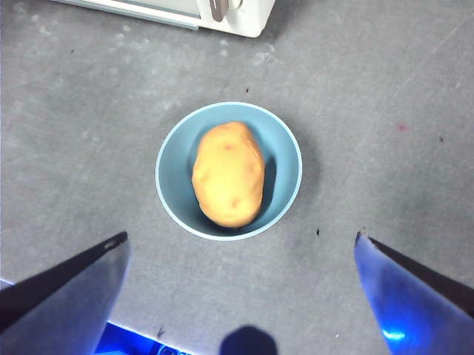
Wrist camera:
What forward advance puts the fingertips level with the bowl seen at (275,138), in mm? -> 181 mm.
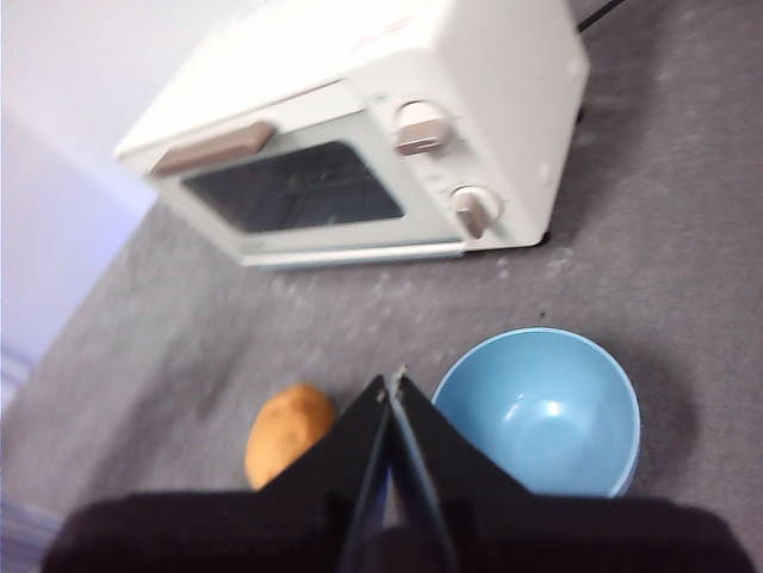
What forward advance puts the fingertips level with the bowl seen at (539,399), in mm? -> 184 mm.
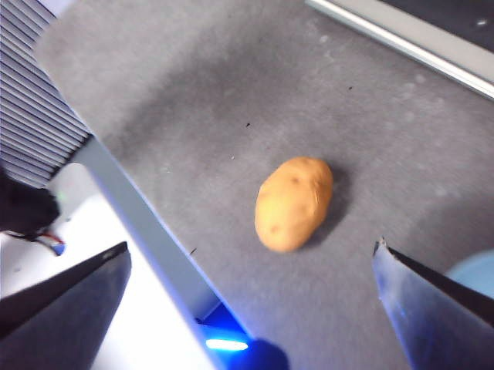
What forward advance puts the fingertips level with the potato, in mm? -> 161 mm.
